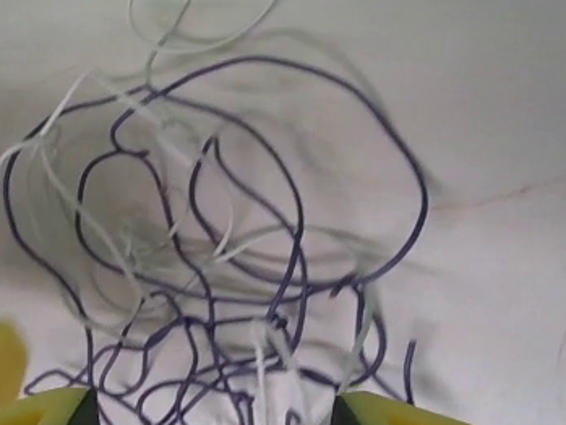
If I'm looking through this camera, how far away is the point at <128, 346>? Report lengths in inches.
9.2 in
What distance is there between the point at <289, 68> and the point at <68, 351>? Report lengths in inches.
5.5 in
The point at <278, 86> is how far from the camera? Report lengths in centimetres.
20.8 cm
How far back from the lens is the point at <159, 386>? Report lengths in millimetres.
228 mm
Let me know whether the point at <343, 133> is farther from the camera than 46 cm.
Nope
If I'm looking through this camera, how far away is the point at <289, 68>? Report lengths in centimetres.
20.7 cm
